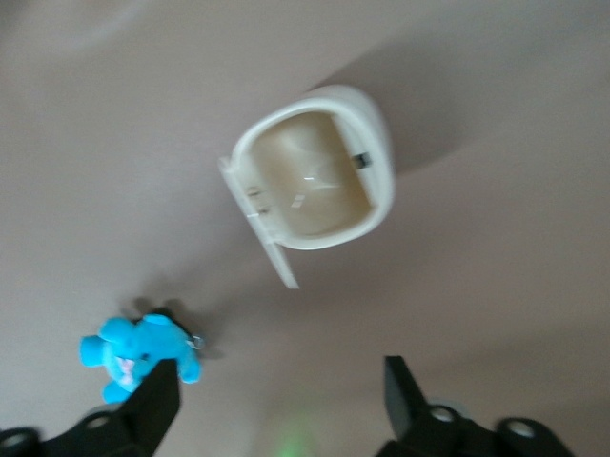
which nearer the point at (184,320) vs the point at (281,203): the point at (281,203)
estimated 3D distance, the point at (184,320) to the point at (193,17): 46.7 centimeters
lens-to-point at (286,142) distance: 38.6 centimeters
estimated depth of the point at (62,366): 75.1 centimeters
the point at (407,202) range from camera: 44.8 centimeters
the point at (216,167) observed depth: 48.5 centimeters
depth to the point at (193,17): 39.8 centimeters
